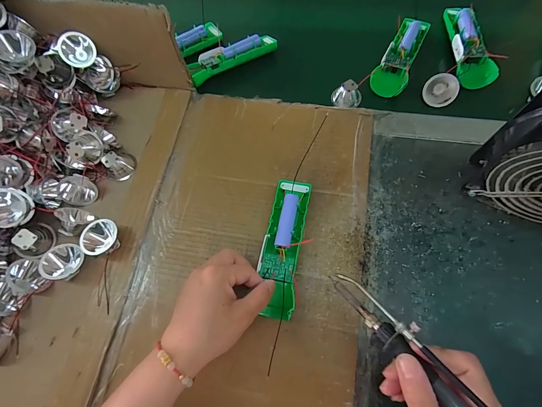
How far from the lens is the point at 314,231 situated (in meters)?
0.351

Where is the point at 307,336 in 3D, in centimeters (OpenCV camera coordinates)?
(3.9, 14.4, 31.2)

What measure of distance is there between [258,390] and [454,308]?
0.226 metres

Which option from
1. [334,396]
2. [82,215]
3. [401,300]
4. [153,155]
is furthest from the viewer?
[153,155]

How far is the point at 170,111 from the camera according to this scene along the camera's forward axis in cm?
42.1

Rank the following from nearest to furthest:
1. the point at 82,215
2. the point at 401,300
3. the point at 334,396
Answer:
the point at 334,396 < the point at 401,300 < the point at 82,215

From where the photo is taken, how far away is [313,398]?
0.290 metres

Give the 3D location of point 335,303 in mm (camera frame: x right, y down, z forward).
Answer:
(72, 112, 321)

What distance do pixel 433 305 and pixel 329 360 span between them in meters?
0.129

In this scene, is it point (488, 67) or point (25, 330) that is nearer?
point (25, 330)

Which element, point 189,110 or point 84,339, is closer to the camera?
point 84,339

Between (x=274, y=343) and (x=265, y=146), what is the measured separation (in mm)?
247

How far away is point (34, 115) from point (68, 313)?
243 millimetres

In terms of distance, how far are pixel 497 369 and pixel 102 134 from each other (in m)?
0.534

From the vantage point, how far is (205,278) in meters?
0.258

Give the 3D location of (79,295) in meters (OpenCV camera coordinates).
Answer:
(-0.219, 0.105, 0.329)

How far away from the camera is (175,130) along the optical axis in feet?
1.344

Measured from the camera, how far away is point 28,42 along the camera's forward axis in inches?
12.99

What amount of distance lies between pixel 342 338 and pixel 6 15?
0.544 m

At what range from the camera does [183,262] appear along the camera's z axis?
349mm

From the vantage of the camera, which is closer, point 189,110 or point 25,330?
point 25,330

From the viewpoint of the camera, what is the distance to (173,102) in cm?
42.6

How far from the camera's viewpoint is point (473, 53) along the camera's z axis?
1.272 ft
